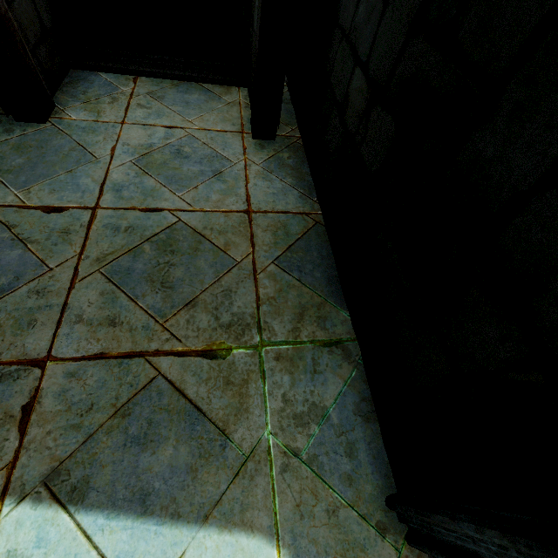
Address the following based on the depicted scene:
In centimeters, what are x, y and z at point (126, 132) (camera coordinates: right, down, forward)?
(-150, -144, 275)

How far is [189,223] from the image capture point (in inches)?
88.6

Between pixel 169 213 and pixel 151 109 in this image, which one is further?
pixel 151 109

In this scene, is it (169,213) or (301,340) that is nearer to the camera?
(301,340)

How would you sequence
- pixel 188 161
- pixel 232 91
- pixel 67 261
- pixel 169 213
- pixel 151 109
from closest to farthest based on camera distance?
pixel 67 261, pixel 169 213, pixel 188 161, pixel 151 109, pixel 232 91

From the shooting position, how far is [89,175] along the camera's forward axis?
2369 millimetres

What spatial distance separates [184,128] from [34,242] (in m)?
1.80

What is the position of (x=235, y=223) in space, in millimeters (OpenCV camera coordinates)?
(-359, -461, 2322)

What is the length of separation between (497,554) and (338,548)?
0.72 metres

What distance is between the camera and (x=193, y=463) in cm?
141

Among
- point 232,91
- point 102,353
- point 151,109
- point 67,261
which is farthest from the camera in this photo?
point 232,91

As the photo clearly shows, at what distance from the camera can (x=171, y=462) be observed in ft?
4.60

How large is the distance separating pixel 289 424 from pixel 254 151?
8.34 feet

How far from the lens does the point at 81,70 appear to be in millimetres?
3246

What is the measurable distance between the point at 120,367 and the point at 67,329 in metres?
0.42

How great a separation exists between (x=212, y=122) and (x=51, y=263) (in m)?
2.16

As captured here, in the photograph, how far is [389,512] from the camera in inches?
56.1

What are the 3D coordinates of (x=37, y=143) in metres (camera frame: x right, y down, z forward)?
(-2.15, -1.21, 2.49)

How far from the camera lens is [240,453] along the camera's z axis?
1.46m

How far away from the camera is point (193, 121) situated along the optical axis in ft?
9.93

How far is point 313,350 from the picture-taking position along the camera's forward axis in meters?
1.83

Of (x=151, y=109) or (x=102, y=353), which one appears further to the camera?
(x=151, y=109)

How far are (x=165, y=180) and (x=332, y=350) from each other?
6.64 ft
